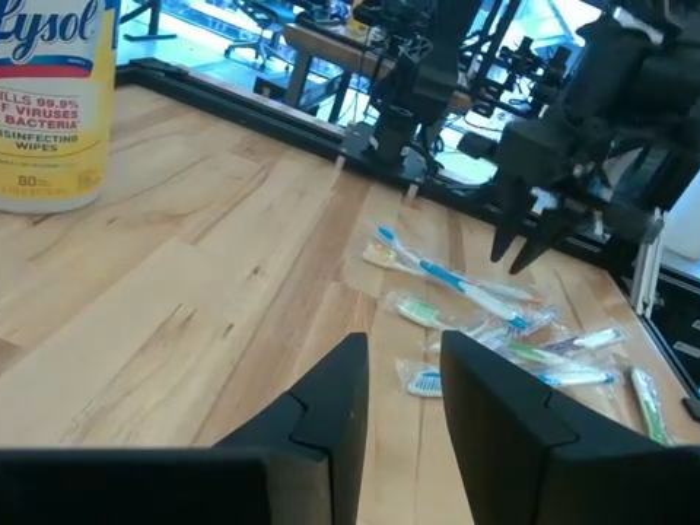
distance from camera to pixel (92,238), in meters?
0.35
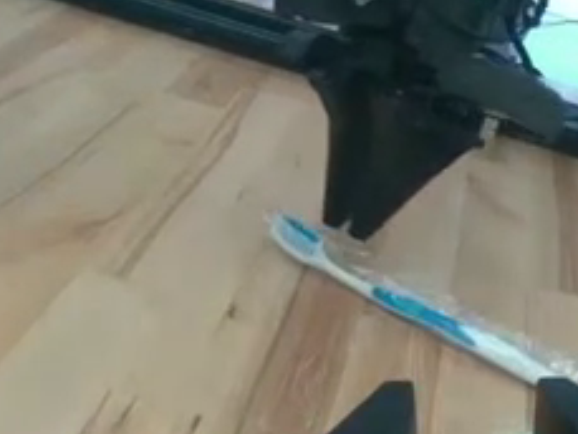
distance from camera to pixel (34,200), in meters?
0.44
